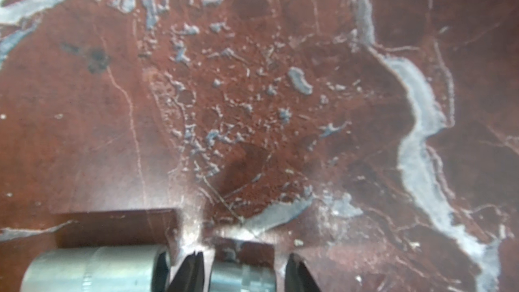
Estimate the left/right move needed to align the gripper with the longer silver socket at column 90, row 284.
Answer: Estimate: 0.051 m to the left.
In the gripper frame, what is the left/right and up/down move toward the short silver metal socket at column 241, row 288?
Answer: Needs 0.001 m to the left and 0.004 m down to point at the short silver metal socket at column 241, row 288.
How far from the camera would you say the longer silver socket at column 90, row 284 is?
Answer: Depth: 0.092 m.
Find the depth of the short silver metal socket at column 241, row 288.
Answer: It's about 0.093 m away.
